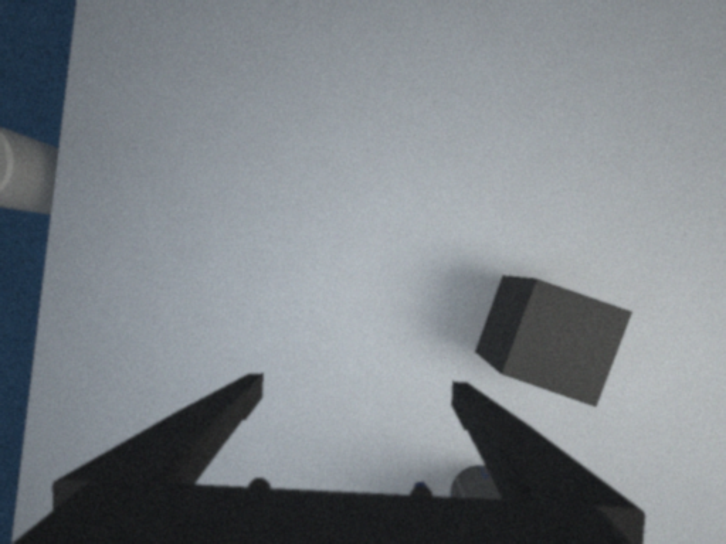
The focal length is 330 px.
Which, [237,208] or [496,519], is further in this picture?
[237,208]

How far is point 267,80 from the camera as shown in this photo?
0.368 meters

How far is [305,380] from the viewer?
37.7cm

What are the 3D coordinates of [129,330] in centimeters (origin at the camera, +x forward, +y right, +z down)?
(37.9, -26.7, 6.7)

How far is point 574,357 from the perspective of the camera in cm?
29.6

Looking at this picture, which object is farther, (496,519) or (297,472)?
(297,472)

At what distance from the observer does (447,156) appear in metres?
0.367

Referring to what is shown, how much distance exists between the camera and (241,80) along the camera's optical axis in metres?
0.368

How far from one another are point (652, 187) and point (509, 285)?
0.200 meters

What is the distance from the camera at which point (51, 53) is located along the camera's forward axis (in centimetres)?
114.9

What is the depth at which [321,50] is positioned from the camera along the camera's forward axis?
36.5 cm

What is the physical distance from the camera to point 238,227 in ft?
1.224

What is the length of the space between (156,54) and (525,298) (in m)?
0.467

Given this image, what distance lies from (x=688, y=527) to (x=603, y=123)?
46.5cm

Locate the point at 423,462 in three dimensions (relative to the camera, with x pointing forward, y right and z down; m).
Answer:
(0.378, 0.069, 0.218)

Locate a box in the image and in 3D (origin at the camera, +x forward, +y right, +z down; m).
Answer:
[552,337], at (0.296, 0.169, 0.059)

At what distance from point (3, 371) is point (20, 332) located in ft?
0.520
